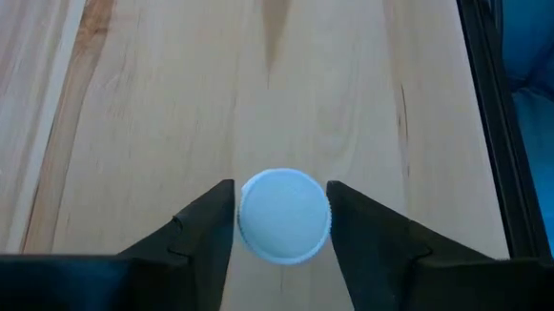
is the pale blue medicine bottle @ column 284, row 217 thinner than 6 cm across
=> Yes
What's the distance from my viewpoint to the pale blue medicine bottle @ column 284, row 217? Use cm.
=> 8.5 cm
